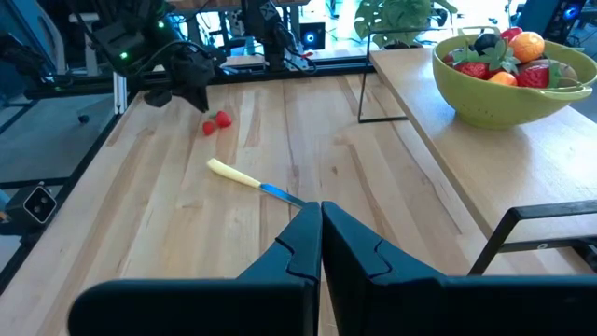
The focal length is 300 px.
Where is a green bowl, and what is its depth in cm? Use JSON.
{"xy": [492, 105], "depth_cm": 28.8}
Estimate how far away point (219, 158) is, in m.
0.553
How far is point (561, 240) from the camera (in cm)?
23.3
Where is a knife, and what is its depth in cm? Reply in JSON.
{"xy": [222, 169], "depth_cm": 51.3}
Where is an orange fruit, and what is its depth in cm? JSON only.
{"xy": [527, 43], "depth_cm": 28.9}
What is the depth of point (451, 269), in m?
0.371
